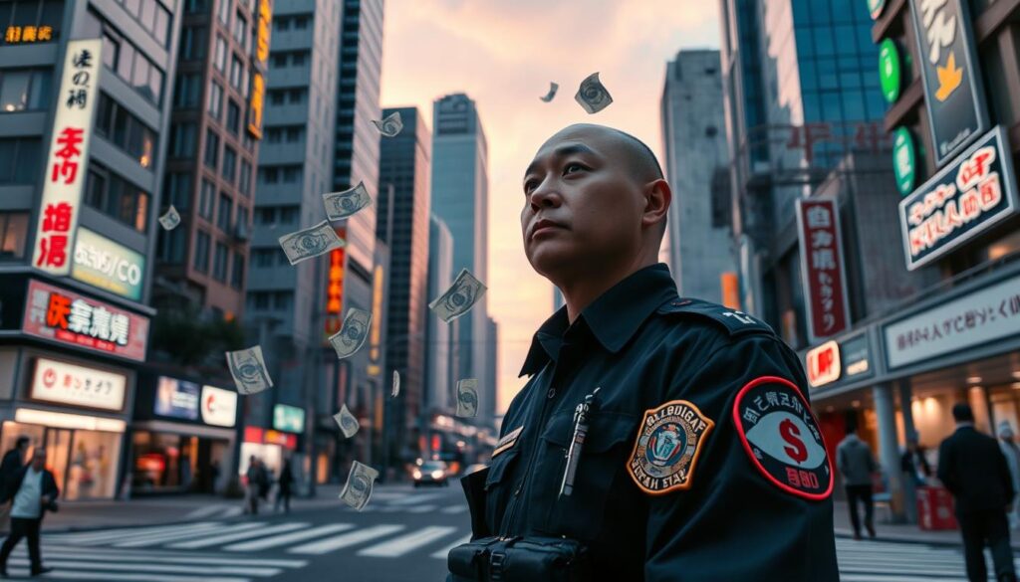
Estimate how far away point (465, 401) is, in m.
2.785
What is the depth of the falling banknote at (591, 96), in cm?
263.7
